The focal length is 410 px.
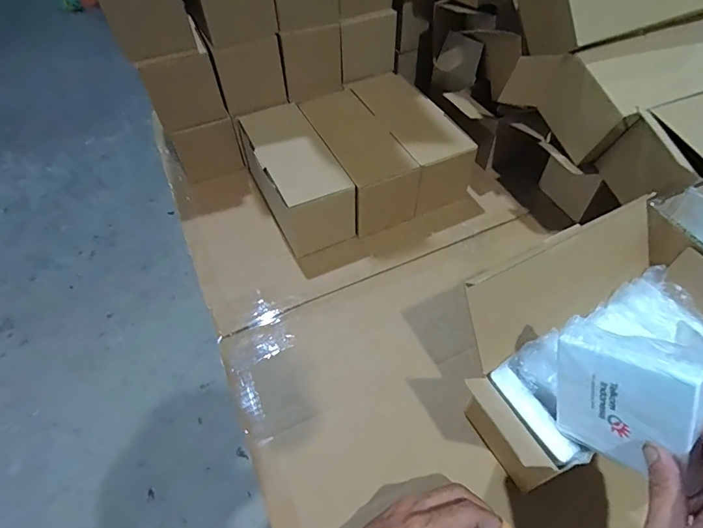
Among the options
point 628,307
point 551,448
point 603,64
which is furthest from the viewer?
point 603,64

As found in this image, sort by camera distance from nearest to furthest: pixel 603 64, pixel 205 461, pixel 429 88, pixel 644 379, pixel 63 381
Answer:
pixel 644 379, pixel 603 64, pixel 429 88, pixel 205 461, pixel 63 381

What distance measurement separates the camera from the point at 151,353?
1344 mm

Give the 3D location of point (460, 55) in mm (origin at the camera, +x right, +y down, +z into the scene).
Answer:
(182, -349, 692)

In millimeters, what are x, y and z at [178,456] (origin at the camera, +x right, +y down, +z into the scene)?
(-477, 529, 1137)

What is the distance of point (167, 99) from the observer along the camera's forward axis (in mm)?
588

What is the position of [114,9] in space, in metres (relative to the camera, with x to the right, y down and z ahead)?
(-0.305, -0.328, 0.534)

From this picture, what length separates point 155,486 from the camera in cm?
109.3

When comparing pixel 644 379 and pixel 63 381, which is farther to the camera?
pixel 63 381

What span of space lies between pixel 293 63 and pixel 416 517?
1.945 ft

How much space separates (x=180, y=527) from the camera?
1.029 metres

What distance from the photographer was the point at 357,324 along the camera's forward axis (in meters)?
0.508

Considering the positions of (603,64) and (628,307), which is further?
(603,64)

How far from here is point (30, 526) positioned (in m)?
1.026

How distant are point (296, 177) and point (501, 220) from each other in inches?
12.15

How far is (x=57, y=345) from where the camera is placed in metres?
1.363

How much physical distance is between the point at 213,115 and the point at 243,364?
37.9 cm

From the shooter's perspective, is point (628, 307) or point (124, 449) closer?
point (628, 307)

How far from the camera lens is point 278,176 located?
21.80 inches

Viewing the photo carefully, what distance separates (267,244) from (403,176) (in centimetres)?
21.9

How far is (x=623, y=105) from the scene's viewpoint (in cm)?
44.1

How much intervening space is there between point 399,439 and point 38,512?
1135 mm

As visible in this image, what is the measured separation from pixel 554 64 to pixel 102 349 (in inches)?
57.92
